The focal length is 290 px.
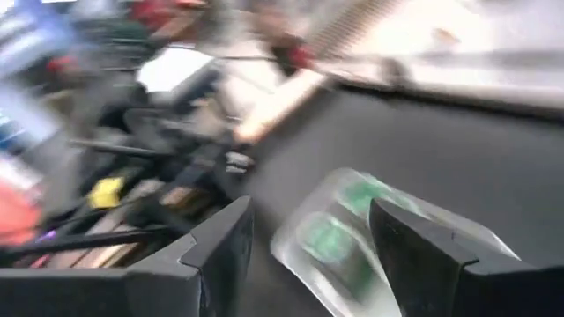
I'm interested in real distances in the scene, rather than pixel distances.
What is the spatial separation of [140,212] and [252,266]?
183mm

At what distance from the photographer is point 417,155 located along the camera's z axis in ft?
1.358

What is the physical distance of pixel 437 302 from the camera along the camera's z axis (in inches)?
2.62

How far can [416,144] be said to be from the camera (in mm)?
427

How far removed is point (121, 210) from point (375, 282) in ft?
1.029

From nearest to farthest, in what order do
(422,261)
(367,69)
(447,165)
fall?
(422,261) → (447,165) → (367,69)

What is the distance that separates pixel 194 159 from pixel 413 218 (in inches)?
12.85

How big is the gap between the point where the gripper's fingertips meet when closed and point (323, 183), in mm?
370

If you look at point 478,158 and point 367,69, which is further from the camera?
point 367,69

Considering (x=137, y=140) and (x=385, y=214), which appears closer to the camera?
(x=385, y=214)

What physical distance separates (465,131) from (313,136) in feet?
0.871

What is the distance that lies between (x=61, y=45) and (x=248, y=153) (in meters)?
3.497

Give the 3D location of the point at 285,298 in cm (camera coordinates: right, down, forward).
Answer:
(0.2, 18.1, 37.0)

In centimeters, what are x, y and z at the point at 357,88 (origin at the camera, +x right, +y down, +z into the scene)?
(15.7, -15.3, 61.3)

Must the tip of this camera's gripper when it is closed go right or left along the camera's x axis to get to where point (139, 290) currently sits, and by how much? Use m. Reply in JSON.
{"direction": "left", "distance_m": 0.031}

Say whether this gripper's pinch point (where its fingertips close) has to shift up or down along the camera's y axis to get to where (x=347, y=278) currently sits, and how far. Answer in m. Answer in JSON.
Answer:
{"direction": "down", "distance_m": 0.115}

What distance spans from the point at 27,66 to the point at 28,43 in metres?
0.234

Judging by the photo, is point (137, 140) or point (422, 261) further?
point (137, 140)

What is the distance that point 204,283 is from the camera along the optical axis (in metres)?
0.063

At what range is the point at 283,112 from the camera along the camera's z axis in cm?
69.9

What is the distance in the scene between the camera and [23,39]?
2.942 m

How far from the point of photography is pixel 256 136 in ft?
2.253

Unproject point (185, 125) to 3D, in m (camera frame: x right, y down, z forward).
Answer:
(-0.132, -0.046, 0.382)

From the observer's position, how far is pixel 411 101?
49.7cm

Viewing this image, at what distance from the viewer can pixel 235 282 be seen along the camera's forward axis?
8.6cm

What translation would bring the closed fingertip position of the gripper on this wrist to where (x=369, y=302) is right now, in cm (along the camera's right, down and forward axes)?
(8.3, 13.7, 20.1)

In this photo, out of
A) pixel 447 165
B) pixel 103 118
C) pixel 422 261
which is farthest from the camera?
pixel 447 165
